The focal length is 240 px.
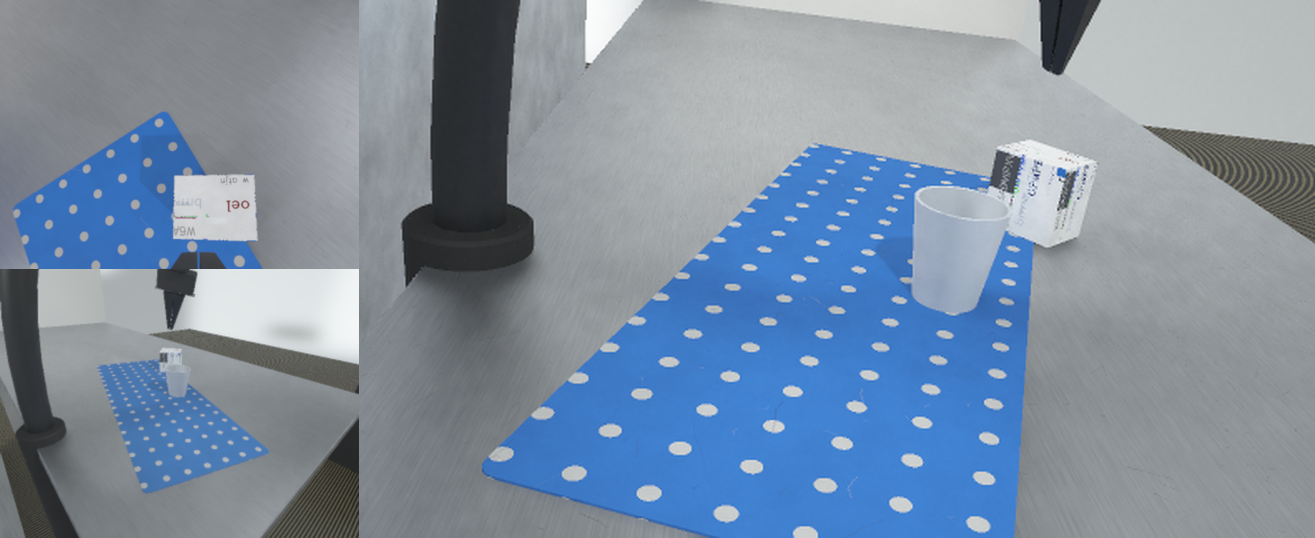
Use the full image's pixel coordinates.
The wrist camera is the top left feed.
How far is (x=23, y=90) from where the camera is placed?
0.409 m

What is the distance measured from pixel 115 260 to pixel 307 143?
274 millimetres

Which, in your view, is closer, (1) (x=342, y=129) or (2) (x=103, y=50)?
(1) (x=342, y=129)

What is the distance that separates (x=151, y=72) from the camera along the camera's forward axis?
0.361 meters

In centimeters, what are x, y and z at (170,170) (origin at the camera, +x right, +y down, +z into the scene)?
(-1.2, 4.7, 31.1)

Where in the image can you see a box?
(215, 207)

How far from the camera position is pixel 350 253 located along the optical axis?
0.239 m

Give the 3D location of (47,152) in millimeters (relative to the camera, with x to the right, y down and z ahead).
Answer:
(-193, 27, 366)

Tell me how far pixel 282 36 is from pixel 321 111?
117mm

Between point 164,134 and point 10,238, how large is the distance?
10.10 inches

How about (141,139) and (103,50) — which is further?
(103,50)

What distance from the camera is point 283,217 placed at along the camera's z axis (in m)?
0.264

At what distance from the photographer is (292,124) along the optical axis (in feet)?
0.954

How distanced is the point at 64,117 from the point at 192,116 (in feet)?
0.640

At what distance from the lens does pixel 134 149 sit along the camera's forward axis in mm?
331

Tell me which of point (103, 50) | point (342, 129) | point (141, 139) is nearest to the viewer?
point (342, 129)

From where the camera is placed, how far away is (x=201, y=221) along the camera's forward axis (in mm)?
212

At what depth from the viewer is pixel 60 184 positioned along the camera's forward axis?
0.344 meters
